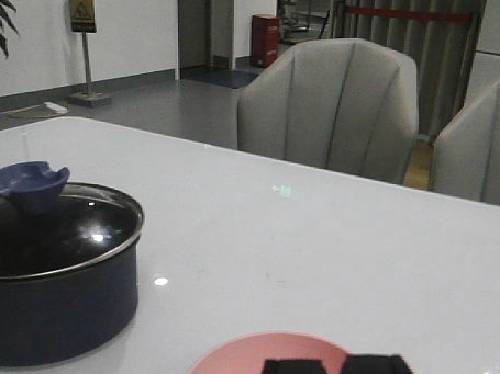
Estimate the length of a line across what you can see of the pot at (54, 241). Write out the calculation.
Real span ≈ 16.4 cm
Opposite edges: (58, 171), (58, 360)
Apparent span = 360 - 171 = 189 px
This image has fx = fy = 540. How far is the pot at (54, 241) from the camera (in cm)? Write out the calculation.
Distance from the camera = focal length · real span / apparent span = 540 · 16.4 / 189 = 46.9 cm
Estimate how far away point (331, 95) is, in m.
1.442
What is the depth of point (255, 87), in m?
1.402
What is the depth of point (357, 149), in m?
1.420
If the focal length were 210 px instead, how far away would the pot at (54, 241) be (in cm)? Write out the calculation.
Distance from the camera = focal length · real span / apparent span = 210 · 16.4 / 189 = 18.2 cm
